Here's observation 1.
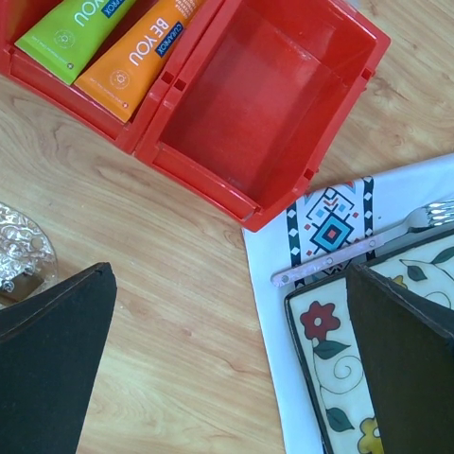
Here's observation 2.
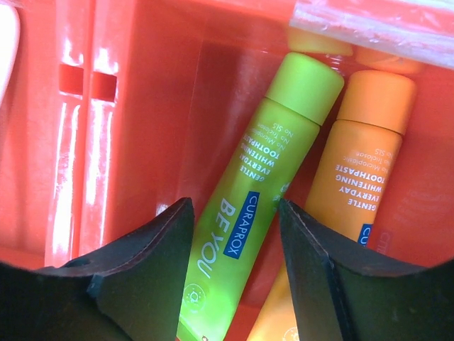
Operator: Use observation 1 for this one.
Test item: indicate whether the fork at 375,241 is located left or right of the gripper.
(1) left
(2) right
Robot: 2
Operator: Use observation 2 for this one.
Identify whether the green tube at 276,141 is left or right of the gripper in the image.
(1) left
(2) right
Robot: 2
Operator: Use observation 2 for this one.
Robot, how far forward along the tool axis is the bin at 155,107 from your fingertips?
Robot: 13 millimeters
